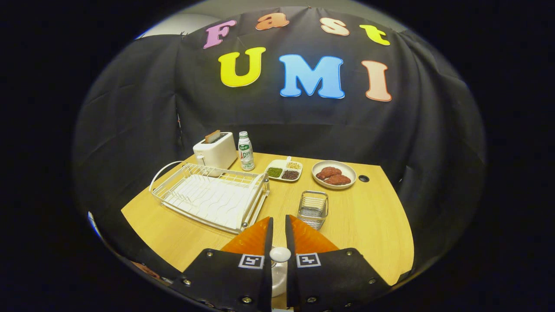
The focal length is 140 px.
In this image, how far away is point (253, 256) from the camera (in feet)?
0.225

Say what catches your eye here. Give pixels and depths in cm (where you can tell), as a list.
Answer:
- small bottle (245, 151): 59.5 cm
- white toaster (215, 151): 53.9 cm
- orange plate (249, 240): 9.2 cm
- white wire dish rack (212, 197)
- small wire basket (313, 209)
- wooden table (368, 217): 37.0 cm

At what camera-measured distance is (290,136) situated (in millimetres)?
803

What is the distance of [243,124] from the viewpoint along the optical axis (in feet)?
2.645

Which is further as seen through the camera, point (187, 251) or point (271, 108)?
point (271, 108)

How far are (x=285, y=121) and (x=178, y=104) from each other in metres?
0.821

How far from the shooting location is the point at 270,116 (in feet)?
2.496

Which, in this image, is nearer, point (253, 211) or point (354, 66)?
point (253, 211)

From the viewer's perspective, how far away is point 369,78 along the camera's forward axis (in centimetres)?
53.3

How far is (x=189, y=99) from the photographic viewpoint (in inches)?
29.17

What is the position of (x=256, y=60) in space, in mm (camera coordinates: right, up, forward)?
(-137, 647, 587)

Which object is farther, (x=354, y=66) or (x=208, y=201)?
(x=354, y=66)

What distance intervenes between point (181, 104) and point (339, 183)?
1.150 m

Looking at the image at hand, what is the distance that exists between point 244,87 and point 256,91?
0.260 ft

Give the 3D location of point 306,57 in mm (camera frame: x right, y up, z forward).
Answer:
(134, 633, 548)

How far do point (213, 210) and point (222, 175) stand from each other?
225 millimetres

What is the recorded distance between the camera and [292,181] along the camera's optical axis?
1.839ft

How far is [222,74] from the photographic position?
645 mm
